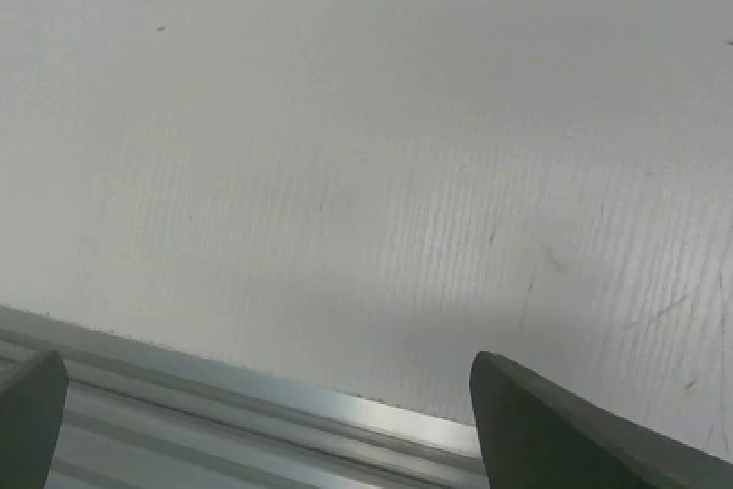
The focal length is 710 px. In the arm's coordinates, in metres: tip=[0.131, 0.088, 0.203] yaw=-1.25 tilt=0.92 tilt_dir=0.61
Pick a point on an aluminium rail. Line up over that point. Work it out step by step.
Aluminium rail: pixel (194, 435)
Going straight down, the gripper lands at: (411, 313)
Gap right in the image ≈ -0.115 m
Gap up in the image ≈ -0.066 m
Image right, in the arm's axes = (cos(yaw), sin(yaw)) = (cos(-1.25), sin(-1.25)) = (0.315, -0.949)
Image up, in the arm's axes = (-sin(yaw), cos(yaw)) = (0.949, 0.315)
Move = gap right * image right + gap up * image up = -0.115 * (0.315, -0.949) + (-0.066) * (0.949, 0.315) = (-0.099, 0.088) m
Target = tip + move = (0.131, 0.088) + (-0.099, 0.088) = (0.032, 0.176) m
Length of the move = sqrt((-0.099)^2 + 0.088^2) = 0.132 m
Already lined up (within 0.02 m)? 0.132 >= 0.02, so no
